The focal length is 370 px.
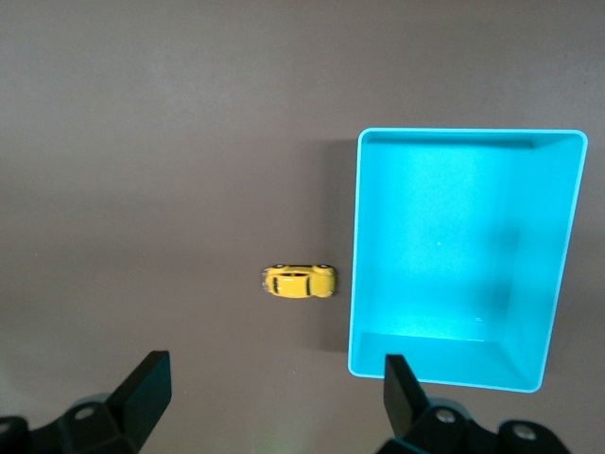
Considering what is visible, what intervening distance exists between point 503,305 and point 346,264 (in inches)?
9.20

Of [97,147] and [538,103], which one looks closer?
[538,103]

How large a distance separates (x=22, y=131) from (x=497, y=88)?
72.1cm

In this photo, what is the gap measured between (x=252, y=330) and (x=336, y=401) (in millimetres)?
187

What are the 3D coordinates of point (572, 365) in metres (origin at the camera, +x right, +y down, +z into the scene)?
(0.400, 0.205, 0.542)

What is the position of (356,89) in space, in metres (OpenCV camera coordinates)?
(0.071, -0.190, 0.498)

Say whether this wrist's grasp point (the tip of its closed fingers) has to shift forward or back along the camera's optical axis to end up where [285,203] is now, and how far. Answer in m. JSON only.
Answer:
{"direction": "forward", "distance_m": 0.388}

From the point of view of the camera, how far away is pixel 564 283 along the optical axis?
515mm

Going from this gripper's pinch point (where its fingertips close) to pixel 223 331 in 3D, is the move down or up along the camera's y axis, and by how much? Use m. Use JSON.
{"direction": "down", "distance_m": 0.115}

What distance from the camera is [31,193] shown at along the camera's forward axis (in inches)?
24.17

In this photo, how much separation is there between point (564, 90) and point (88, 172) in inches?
27.51

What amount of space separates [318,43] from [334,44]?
0.022 metres

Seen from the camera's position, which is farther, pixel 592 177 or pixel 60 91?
pixel 60 91

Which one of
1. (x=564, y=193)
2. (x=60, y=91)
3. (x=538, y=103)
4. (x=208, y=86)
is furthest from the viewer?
(x=60, y=91)

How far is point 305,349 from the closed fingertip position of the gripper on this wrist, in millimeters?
464

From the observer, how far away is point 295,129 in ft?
1.717

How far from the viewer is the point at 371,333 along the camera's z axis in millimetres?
578

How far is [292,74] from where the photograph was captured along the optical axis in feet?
1.661

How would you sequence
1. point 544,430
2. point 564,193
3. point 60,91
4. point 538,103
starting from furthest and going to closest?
point 60,91
point 538,103
point 564,193
point 544,430

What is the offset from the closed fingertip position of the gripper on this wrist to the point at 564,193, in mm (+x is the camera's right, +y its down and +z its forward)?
(301, -99, 241)

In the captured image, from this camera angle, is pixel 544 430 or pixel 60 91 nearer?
pixel 544 430

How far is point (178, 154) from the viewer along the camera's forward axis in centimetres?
55.9

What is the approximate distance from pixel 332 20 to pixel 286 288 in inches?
14.83

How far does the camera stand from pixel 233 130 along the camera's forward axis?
0.537 meters

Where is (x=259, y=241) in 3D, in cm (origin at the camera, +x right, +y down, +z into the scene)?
(-7.1, 2.1, 57.3)

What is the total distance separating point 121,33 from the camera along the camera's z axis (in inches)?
20.80

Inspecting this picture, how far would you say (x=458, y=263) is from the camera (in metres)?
0.531
